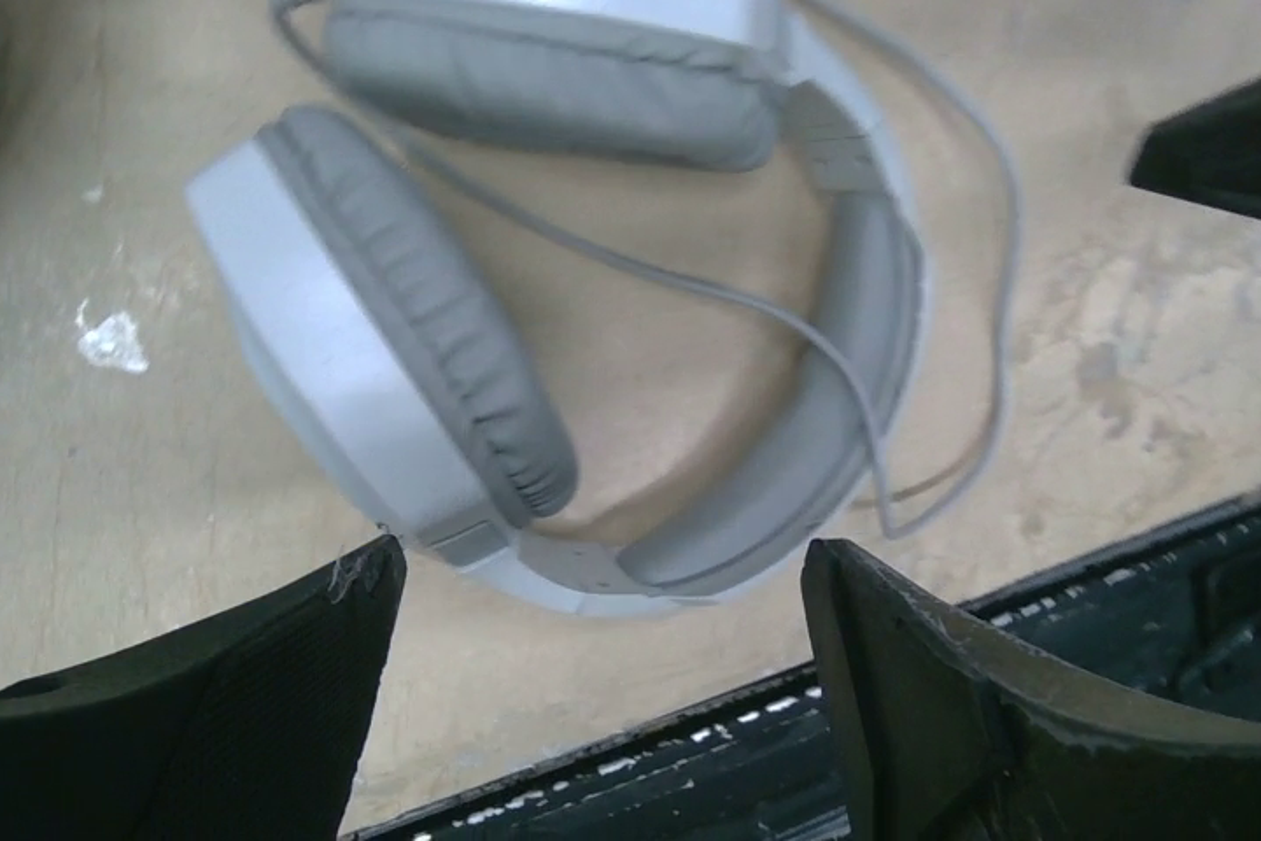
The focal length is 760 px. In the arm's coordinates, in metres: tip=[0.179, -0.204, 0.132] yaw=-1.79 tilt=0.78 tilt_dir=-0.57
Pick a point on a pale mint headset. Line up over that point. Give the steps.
Pale mint headset: pixel (676, 83)
Where the gripper would land: (569, 505)
Gap right in the image ≈ 0.018 m
Gap up in the image ≈ 0.097 m
Image right, in the arm's axes = (cos(yaw), sin(yaw)) = (cos(-1.79), sin(-1.79)) = (-0.217, -0.976)
Image up, in the arm's axes = (-sin(yaw), cos(yaw)) = (0.976, -0.217)
Move = gap right * image right + gap up * image up = 0.018 * (-0.217, -0.976) + 0.097 * (0.976, -0.217) = (0.091, -0.039) m
Goal = tip + move = (0.179, -0.204) + (0.091, -0.039) = (0.270, -0.243) m
Distance to move = sqrt(0.091^2 + (-0.039)^2) = 0.099 m
Lined up before moving (within 0.02 m)? 0.099 >= 0.02, so no
